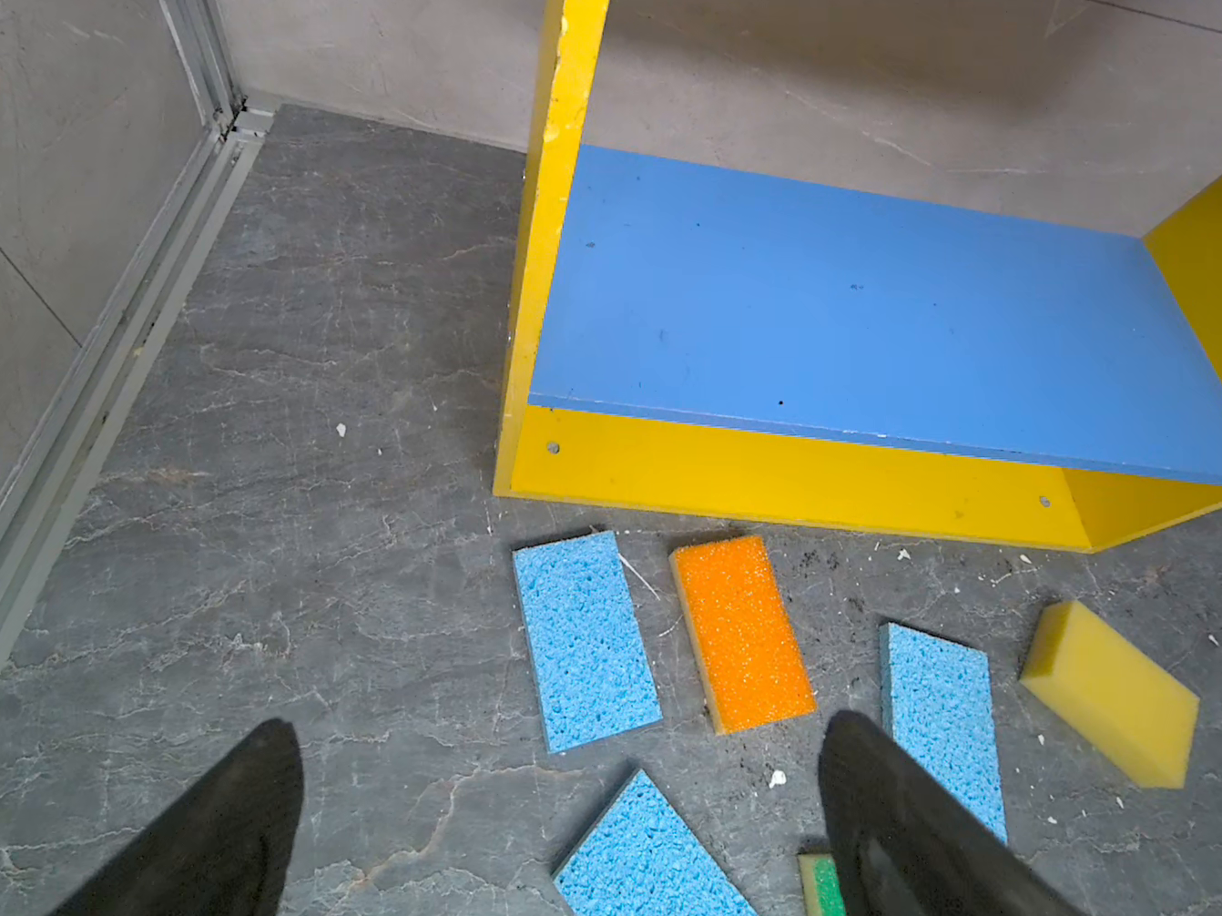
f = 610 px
Which way along the image's horizontal axis does the orange sponge at (x=738, y=625) need to go to meet the light blue sponge at (x=939, y=723)? Reply with left or right.
Answer:
right
which way does the orange sponge at (x=738, y=625) need to move to get to the thick yellow sponge at (x=1090, y=674)? left or right?
Answer:
right
Please say whether the thick yellow sponge at (x=1090, y=674) is too wide for gripper fingers that open to 0.03 m. (Y/N)
Answer:
Y
